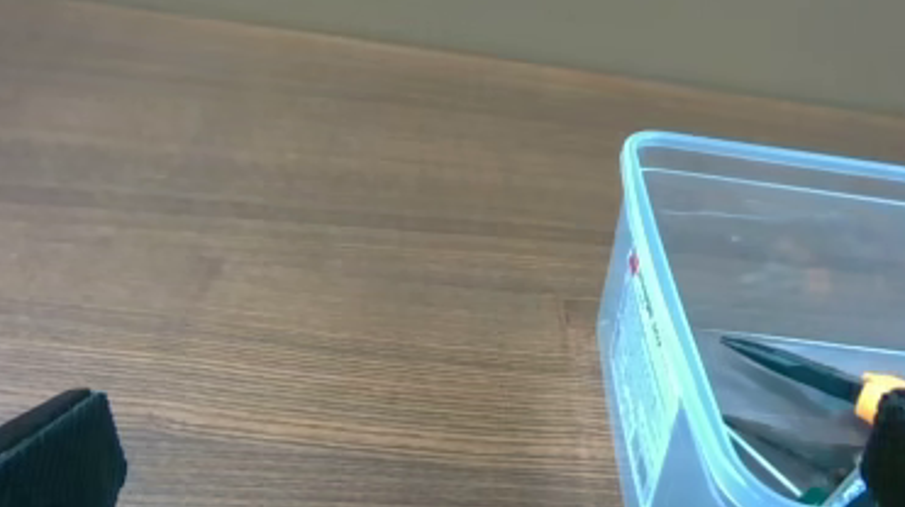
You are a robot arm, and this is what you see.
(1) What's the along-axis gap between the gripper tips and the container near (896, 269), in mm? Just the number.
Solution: 232
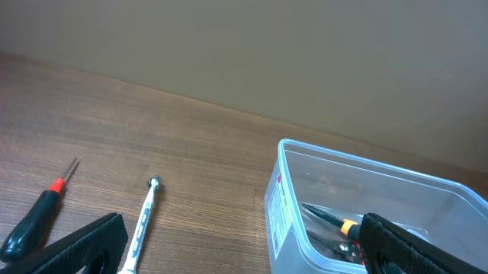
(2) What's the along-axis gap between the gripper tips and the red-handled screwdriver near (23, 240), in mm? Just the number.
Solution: 80
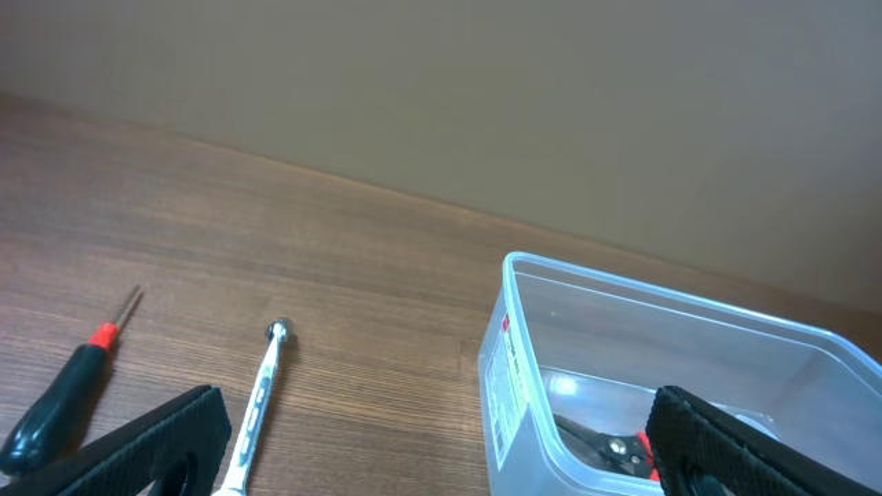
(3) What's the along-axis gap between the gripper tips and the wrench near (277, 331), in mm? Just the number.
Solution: 182
